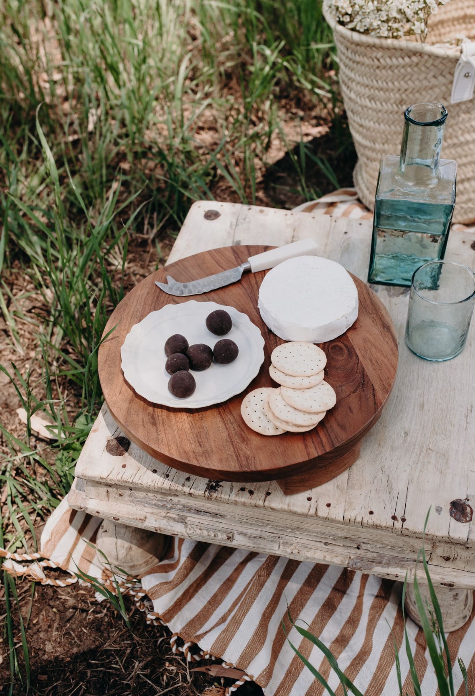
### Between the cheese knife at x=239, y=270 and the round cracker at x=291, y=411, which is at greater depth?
the cheese knife

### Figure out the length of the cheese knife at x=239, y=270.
~200 millimetres

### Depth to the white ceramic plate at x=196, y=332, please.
~1105 millimetres

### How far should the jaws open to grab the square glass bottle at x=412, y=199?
~96 millimetres

